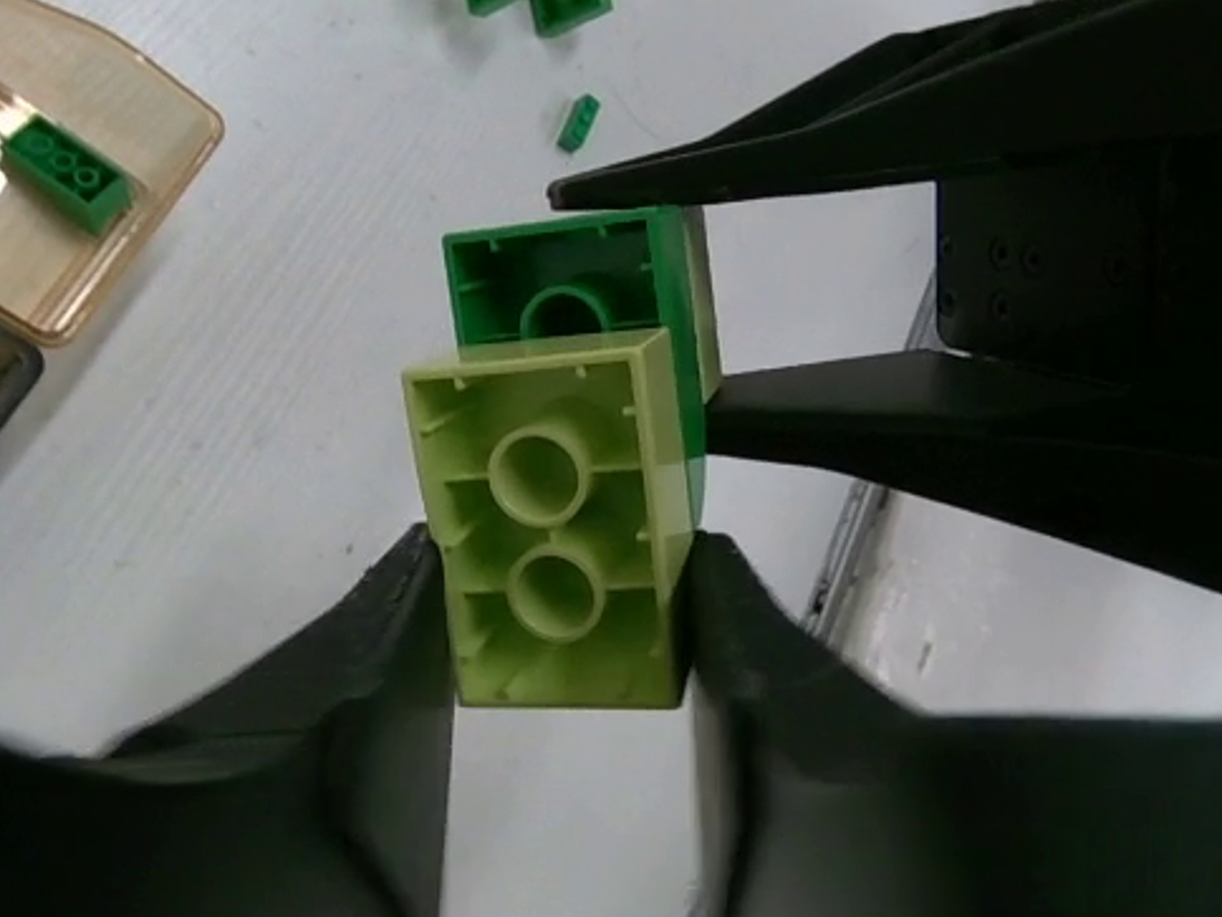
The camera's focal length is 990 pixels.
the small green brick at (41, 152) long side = 36 millimetres.
